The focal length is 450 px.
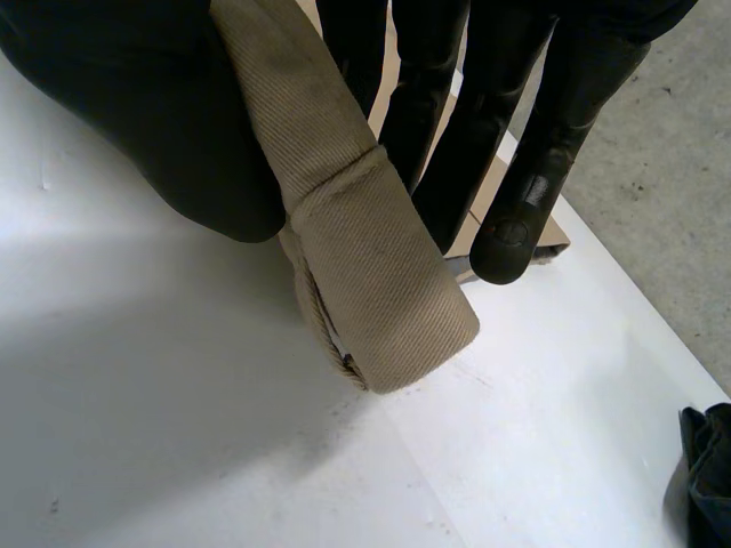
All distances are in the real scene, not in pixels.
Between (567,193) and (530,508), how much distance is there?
1.735 ft

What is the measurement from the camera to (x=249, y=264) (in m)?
0.17

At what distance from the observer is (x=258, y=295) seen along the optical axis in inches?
6.36

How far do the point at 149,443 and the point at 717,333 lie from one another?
2.130 ft

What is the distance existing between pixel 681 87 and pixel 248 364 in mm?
619

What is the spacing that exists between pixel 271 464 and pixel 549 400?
0.584 feet

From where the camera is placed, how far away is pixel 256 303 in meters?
0.16

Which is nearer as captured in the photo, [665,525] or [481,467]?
[481,467]

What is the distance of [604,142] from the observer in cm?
58.5

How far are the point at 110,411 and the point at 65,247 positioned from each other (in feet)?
0.17

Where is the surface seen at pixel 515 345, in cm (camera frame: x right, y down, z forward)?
(8.9, 4.3, 26.0)

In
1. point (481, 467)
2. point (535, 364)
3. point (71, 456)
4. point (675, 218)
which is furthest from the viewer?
point (675, 218)

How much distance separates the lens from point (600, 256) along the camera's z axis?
21.56 inches

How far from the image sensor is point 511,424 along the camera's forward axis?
0.694 ft

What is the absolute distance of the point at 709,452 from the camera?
0.29 m

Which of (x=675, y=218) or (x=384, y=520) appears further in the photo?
(x=675, y=218)

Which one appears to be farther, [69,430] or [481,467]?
[481,467]

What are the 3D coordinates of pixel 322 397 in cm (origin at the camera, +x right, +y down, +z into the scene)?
(-1.3, 4.3, 15.3)

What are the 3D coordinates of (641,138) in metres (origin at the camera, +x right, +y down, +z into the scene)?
(0.351, -0.165, 0.560)

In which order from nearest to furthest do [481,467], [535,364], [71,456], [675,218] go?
[71,456], [481,467], [535,364], [675,218]

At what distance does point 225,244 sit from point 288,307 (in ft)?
0.11

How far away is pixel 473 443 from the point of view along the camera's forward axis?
187mm

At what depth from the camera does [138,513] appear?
101 millimetres
